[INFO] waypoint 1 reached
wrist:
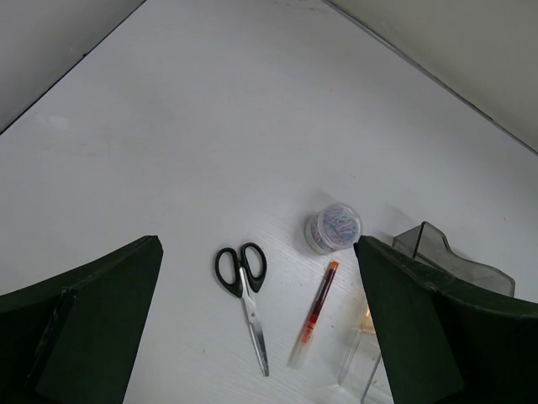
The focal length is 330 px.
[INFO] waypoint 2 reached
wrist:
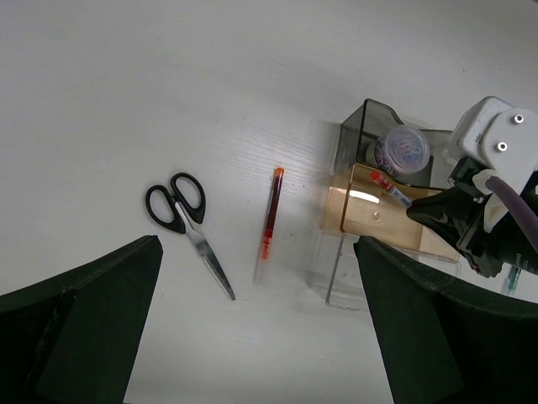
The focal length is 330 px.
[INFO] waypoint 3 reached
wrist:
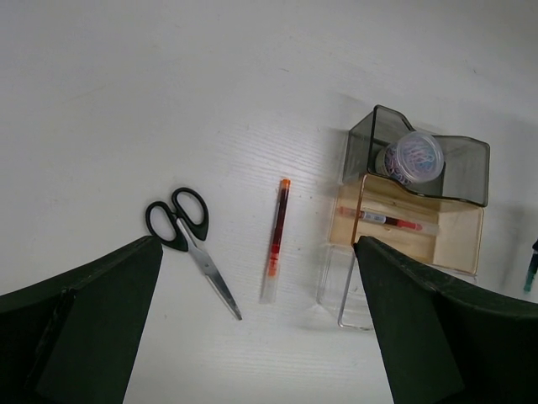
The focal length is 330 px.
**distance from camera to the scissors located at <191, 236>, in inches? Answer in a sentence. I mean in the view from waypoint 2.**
The camera is separated from the scissors located at <191, 236> by 14.6 inches.

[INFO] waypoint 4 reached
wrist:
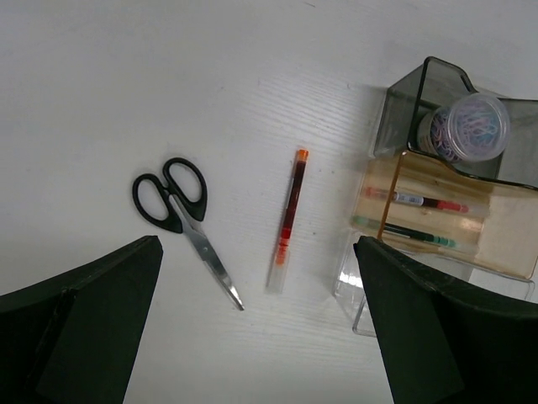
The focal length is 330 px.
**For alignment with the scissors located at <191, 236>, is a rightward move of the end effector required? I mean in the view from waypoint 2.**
No.

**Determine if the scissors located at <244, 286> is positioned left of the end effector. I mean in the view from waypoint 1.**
Yes.

